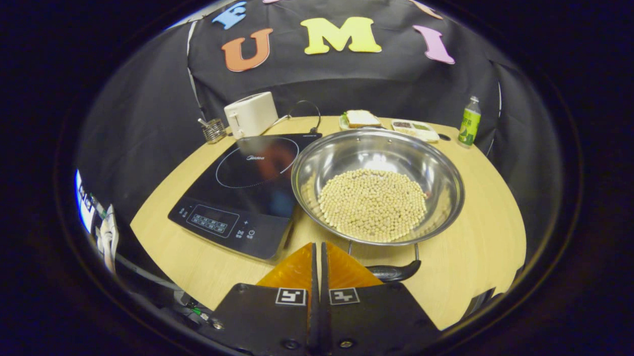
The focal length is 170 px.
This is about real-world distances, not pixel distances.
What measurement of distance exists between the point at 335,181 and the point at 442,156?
221mm

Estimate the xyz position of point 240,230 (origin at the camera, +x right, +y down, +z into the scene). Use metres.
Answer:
(-0.103, 0.080, 0.193)

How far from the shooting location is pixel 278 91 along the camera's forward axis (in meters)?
0.704

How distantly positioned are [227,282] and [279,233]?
13.4 centimetres

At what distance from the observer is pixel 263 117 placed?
55.9cm

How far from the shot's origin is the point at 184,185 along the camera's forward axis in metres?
0.373

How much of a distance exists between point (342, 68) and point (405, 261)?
0.822 metres

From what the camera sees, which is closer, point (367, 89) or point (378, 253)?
point (378, 253)

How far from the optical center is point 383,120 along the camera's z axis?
58.6 centimetres

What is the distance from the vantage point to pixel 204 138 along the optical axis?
32.30 inches

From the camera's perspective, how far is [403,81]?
1.806ft

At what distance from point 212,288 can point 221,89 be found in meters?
0.987

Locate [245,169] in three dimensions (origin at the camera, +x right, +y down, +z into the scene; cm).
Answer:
(-14.3, -2.0, 30.6)

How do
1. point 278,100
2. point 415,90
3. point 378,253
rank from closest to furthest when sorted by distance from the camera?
point 378,253
point 415,90
point 278,100

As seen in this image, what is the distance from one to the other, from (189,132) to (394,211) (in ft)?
3.776

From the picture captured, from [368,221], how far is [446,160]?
7.90 inches

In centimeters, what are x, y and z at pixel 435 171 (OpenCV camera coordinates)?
(22.5, -1.6, 24.9)

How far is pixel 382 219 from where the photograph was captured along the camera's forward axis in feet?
0.752

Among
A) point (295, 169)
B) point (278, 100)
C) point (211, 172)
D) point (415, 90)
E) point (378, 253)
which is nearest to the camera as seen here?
point (378, 253)

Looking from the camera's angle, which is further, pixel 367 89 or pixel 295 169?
pixel 367 89

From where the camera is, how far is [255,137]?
428 mm

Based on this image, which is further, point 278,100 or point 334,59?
point 278,100

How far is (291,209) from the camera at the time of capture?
8.66 inches
